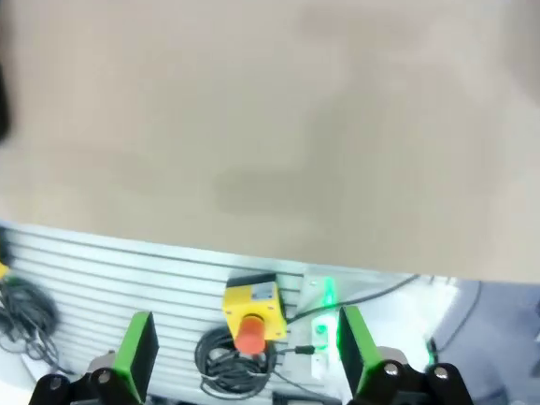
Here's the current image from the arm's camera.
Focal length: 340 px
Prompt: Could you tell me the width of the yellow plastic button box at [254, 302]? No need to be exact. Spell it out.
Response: eight centimetres

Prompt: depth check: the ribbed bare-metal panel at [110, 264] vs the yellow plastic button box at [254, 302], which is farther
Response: the ribbed bare-metal panel

